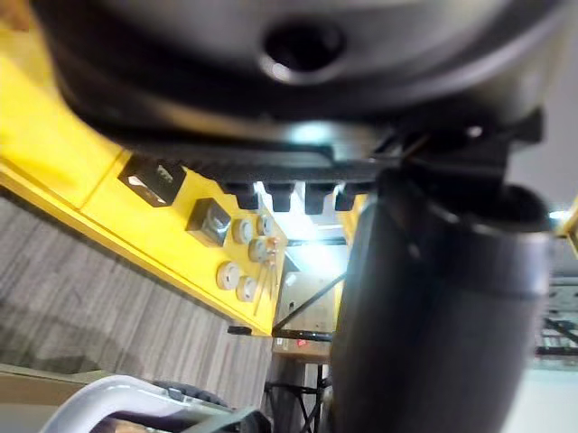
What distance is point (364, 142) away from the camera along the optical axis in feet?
0.17

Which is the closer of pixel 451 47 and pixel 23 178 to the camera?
pixel 451 47

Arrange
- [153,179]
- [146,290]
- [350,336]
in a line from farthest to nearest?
[146,290] > [153,179] > [350,336]

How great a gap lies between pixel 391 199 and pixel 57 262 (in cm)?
83.6

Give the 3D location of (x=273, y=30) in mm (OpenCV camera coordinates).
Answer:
(-4, -28, 37)

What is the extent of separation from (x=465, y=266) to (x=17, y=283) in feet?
2.69

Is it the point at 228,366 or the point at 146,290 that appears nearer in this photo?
the point at 146,290

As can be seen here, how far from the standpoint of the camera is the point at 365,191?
0.293 ft

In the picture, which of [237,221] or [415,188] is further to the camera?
[237,221]

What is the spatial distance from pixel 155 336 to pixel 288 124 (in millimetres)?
1034

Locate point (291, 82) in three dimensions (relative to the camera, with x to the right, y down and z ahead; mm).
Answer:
(-2, -24, 43)

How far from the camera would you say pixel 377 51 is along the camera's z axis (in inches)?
1.52

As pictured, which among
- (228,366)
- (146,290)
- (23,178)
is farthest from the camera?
(228,366)

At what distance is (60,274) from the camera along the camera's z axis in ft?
2.11

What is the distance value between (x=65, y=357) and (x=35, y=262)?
0.24 m

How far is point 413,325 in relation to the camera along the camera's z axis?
0.05m

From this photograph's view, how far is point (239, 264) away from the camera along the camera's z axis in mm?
968

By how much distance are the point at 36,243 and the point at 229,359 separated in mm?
934

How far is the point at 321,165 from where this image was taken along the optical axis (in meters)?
0.06

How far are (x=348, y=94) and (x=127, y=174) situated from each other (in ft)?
2.08

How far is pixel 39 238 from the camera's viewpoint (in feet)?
1.99

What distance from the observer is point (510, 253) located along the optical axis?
0.04m

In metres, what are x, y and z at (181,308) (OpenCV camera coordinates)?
(-0.444, 0.286, 1.011)
